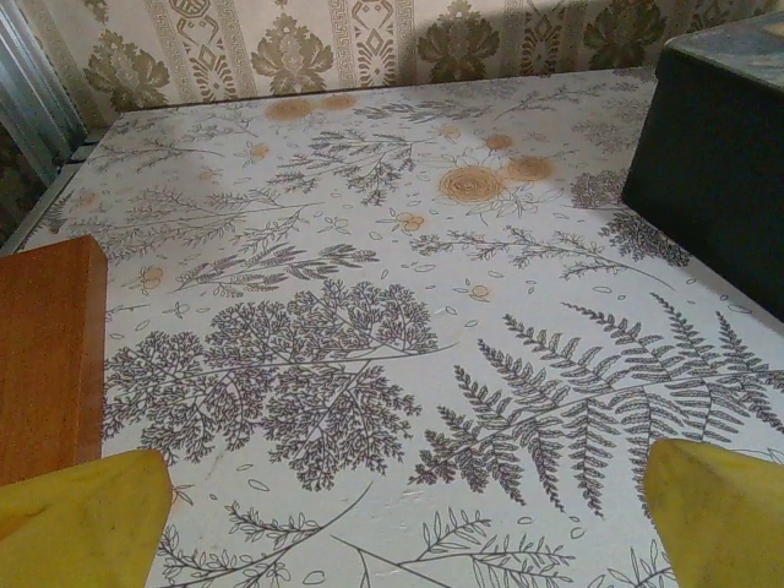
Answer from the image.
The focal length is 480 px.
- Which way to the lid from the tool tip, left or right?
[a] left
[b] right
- b
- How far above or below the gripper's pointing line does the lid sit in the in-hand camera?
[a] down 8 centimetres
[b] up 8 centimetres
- b
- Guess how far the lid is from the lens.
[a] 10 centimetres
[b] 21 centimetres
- b
